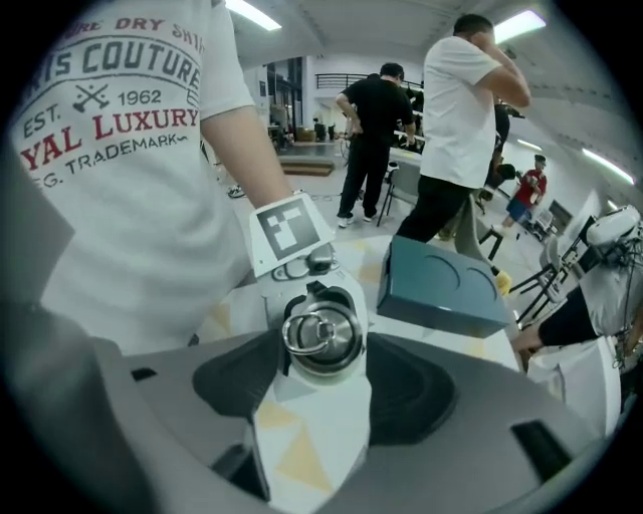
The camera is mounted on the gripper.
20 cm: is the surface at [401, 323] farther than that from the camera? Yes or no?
Yes
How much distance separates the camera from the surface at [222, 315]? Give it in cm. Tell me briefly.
The depth of the surface at [222, 315] is 24 cm.
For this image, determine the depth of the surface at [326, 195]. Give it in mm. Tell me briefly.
The surface at [326, 195] lies at roughly 2327 mm from the camera.
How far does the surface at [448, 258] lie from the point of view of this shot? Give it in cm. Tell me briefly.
The estimated depth of the surface at [448, 258] from the camera is 25 cm.
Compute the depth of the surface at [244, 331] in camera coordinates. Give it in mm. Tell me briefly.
From the lens, the surface at [244, 331] is about 227 mm away.
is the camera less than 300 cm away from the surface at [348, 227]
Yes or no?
Yes
